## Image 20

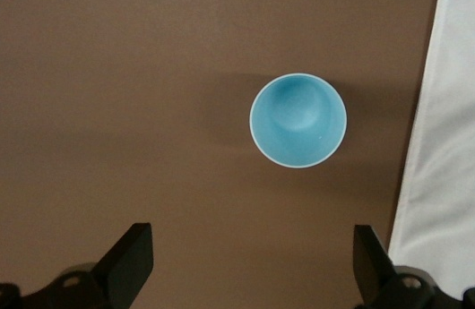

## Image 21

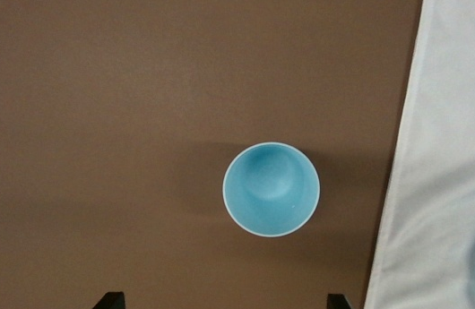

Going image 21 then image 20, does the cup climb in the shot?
yes
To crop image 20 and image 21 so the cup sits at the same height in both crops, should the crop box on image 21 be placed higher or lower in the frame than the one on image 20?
lower
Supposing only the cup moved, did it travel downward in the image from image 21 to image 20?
no
